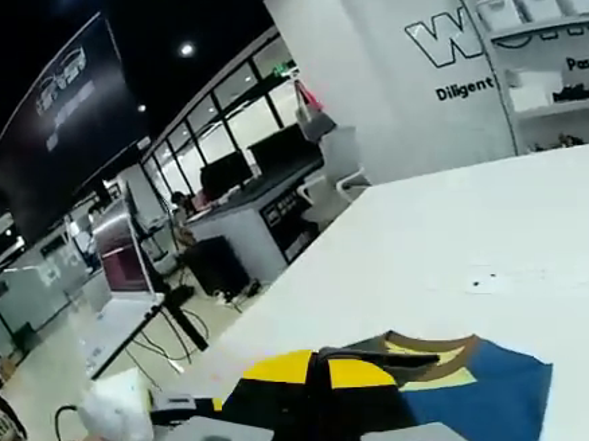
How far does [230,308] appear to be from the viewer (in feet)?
7.529

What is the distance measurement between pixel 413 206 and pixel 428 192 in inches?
3.43

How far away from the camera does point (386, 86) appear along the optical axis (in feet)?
7.093

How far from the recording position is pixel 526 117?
4.057 feet

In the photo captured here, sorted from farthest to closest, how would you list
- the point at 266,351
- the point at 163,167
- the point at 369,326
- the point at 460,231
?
the point at 163,167
the point at 460,231
the point at 266,351
the point at 369,326

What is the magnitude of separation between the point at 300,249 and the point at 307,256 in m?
1.664

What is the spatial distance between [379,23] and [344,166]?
1386 mm

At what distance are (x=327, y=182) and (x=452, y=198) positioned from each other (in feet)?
5.601

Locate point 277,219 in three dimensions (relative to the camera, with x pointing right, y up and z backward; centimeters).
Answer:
(-13.4, 0.5, -226.8)

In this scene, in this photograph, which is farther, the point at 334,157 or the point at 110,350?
the point at 334,157

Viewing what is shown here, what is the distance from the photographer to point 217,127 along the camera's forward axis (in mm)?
4371

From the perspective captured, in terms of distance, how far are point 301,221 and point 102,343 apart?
2016 mm

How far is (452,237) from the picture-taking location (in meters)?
0.513

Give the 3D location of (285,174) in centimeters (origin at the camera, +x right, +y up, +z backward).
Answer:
(-8.3, 43.5, -264.7)

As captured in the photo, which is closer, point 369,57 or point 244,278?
point 369,57

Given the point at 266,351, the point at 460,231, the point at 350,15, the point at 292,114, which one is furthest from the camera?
the point at 292,114

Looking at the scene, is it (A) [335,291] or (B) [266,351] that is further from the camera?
(A) [335,291]

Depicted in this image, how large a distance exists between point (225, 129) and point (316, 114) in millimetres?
2294

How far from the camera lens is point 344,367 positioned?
91 mm

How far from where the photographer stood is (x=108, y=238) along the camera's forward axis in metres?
0.641

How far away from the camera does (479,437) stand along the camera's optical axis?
0.165m

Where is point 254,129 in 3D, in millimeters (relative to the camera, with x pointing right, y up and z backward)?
(-590, 1323, -3981)

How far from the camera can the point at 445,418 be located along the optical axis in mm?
207
